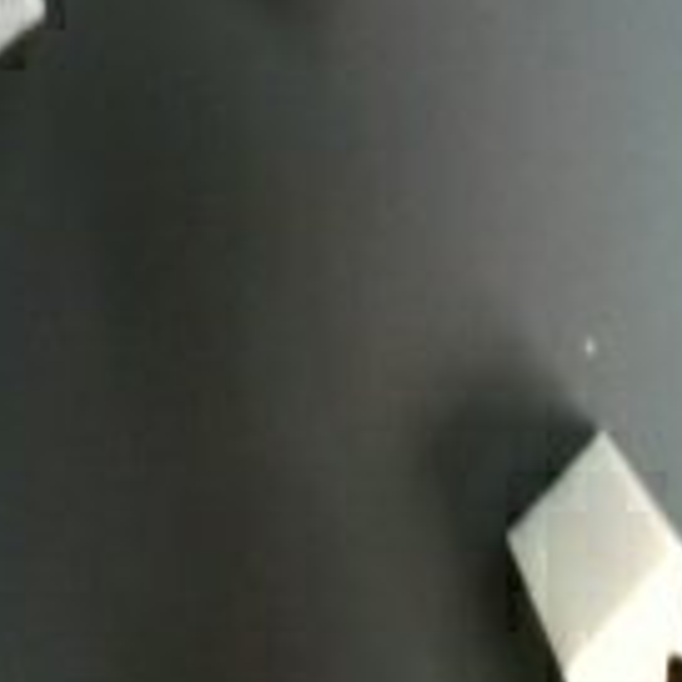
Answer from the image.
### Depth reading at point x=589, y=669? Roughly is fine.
approx. 5 inches

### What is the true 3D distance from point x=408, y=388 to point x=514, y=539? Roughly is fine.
approx. 1 inch

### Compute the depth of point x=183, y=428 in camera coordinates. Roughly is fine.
approx. 6 inches

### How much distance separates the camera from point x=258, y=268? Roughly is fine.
approx. 6 inches

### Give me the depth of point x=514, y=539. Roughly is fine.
approx. 6 inches

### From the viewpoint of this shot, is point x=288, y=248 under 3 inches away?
no

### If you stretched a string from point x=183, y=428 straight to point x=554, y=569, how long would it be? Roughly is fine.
approx. 3 inches

